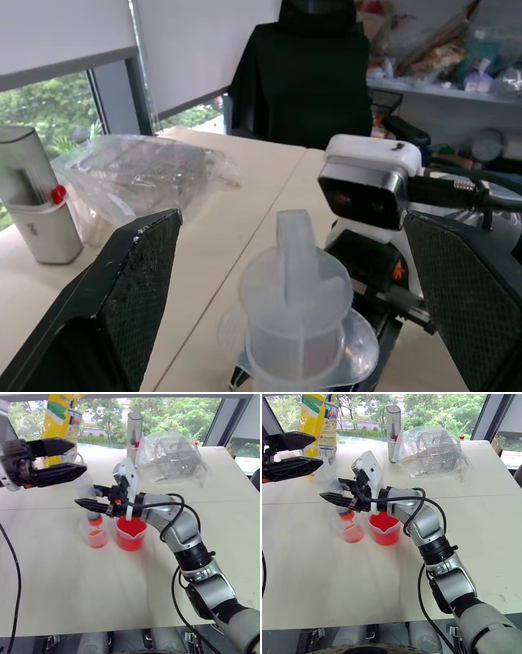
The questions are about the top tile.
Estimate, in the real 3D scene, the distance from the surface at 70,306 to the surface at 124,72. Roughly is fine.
987 millimeters.

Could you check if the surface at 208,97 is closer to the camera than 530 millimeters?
Nope.

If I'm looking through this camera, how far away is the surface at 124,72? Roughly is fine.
902 millimeters.

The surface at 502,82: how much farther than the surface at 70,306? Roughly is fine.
1224 millimeters.

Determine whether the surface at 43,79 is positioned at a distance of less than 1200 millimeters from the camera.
Yep.

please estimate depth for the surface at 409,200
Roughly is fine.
160 millimeters.

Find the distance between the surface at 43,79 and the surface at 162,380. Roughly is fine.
711 millimeters.

